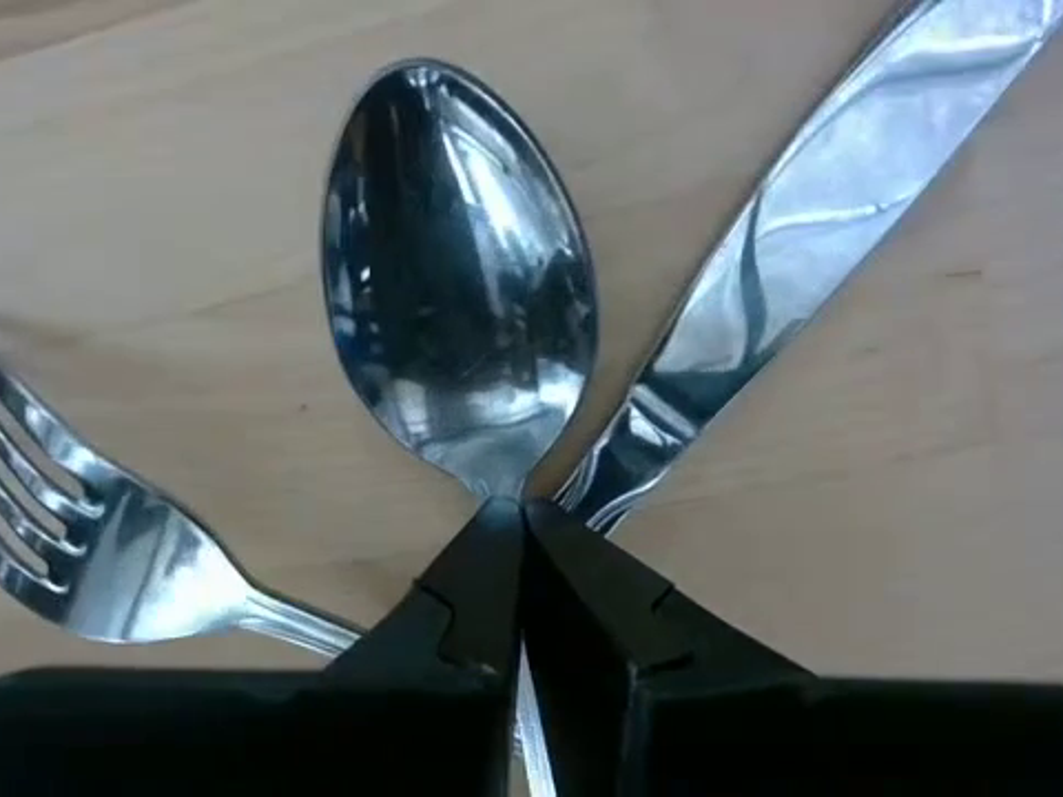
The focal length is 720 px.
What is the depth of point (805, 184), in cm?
10.2
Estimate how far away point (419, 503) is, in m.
0.12
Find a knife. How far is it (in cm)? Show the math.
Position in the image: (822, 222)
Endpoints: (751, 195), (845, 276)
Size in pixels = √((845 - 751)² + (276 - 195)²) = 124 px
Actual size ≈ 1.8 cm
Distance = focal length × actual size / size in pixels = 720 × 1.8 / 124 = 10.5 cm
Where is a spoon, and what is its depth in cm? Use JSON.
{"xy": [457, 280], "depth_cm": 10.3}
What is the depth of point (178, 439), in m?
0.12
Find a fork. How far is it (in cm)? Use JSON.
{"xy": [47, 521], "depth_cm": 12.5}
